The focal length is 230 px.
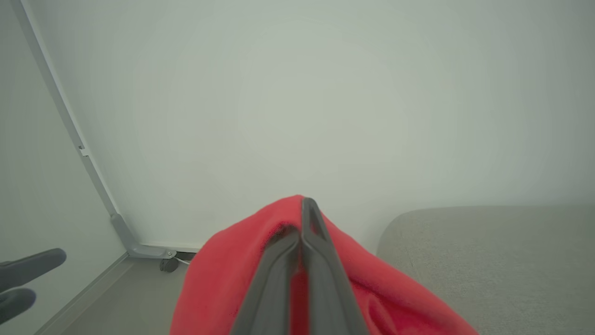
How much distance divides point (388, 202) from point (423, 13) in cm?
45.8

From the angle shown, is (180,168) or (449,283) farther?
(180,168)

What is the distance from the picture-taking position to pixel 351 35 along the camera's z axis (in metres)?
0.50

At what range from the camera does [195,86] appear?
2.045 feet

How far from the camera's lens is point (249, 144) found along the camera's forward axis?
0.67 meters

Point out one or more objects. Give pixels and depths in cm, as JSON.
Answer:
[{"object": "seat cushion", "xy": [488, 260], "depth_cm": 34.5}]

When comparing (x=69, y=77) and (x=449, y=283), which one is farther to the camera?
(x=69, y=77)

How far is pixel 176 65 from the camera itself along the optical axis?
607 mm

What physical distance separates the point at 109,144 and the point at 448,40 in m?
1.00

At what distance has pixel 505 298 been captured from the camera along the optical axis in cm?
28.4

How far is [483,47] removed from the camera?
1.522ft

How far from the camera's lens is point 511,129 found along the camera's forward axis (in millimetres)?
525

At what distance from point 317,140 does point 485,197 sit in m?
0.48

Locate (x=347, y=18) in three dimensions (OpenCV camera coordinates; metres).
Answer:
(0.106, -0.359, 0.491)

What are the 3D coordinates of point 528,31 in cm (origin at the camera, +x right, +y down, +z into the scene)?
(46.0, -30.5, 43.2)

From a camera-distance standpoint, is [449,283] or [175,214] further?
[175,214]

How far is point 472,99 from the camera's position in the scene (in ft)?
1.69

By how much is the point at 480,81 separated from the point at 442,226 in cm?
33.3
